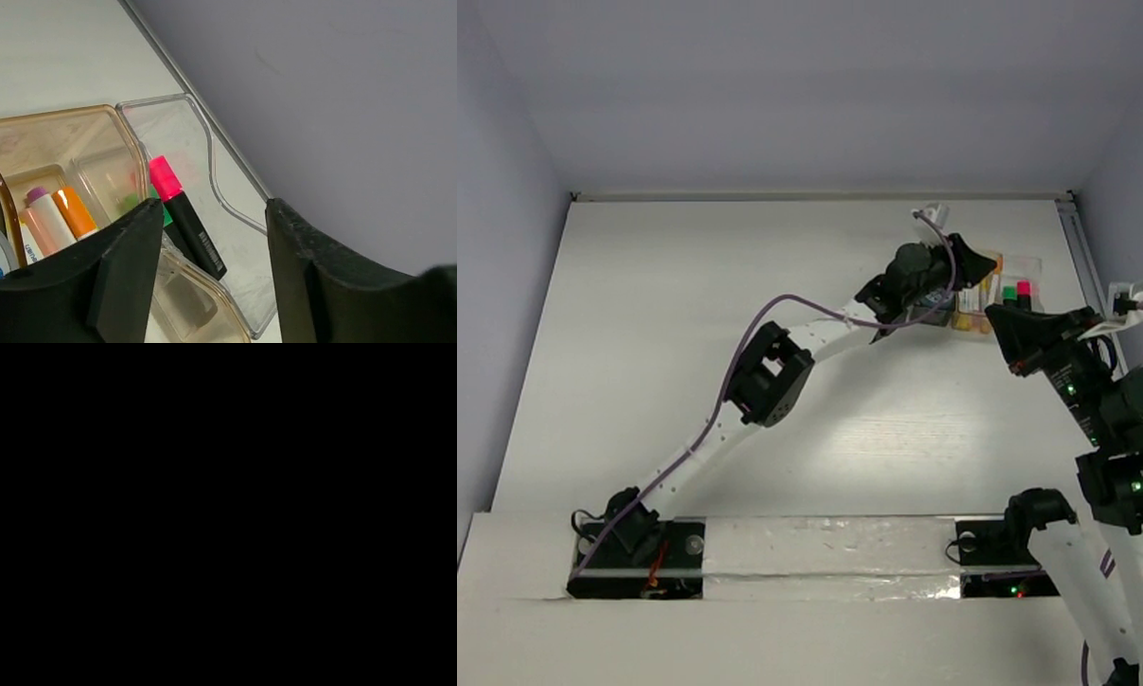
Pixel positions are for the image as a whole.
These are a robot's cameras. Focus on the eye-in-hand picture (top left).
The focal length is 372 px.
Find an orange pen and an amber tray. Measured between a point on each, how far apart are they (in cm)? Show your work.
Orange pen: at (75, 211), depth ≈ 21.9 cm
Amber tray: at (37, 153), depth ≈ 20.9 cm
Difference in the image plane ≈ 3.8 cm
Depth difference = 21.9 − 20.9 = 1.0 cm
Distance = √(difference in the image plane² + depth difference²) = √(3.8² + 1.0²) = 3.9 cm
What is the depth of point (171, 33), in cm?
44.8
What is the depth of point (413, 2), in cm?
34.5
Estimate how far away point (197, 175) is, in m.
0.351
